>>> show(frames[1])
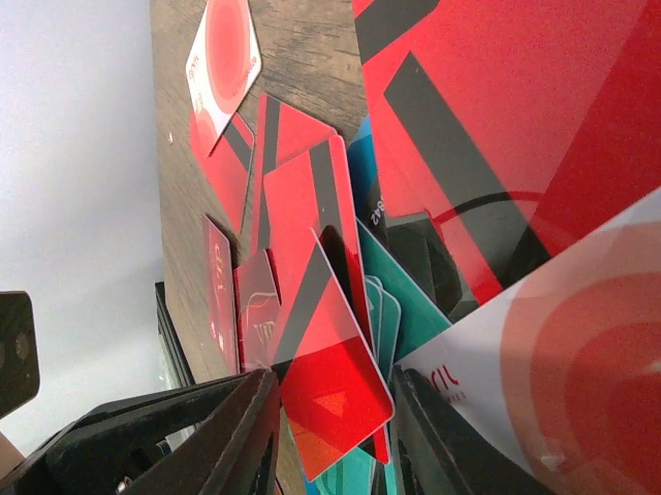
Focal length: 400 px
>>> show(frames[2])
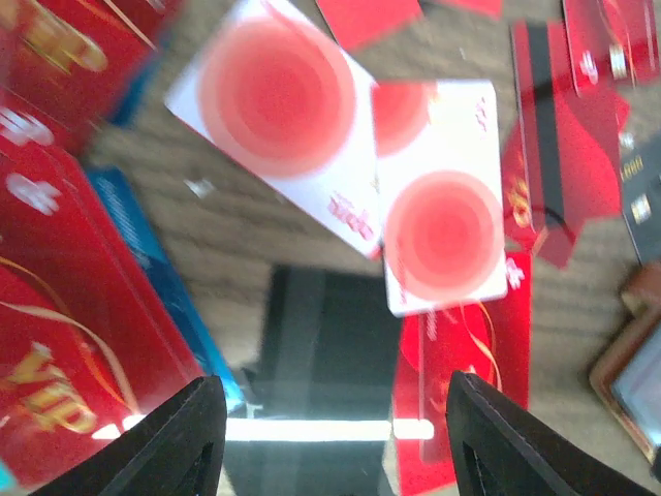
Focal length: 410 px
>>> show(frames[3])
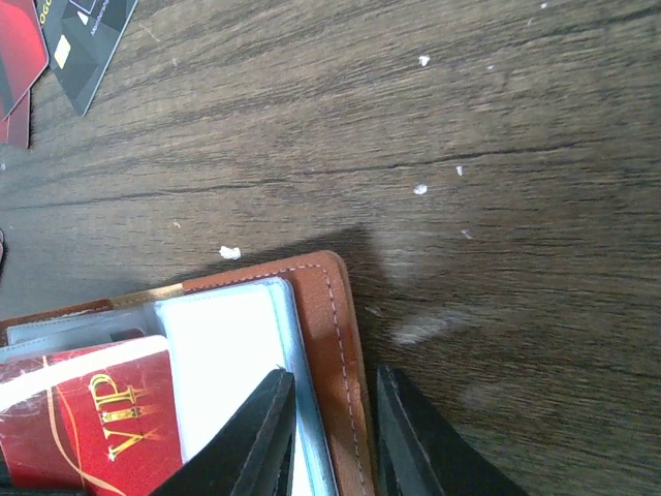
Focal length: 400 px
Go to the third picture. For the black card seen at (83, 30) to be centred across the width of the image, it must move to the right.
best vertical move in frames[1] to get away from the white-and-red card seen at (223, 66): down
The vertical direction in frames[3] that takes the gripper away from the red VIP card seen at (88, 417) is up.
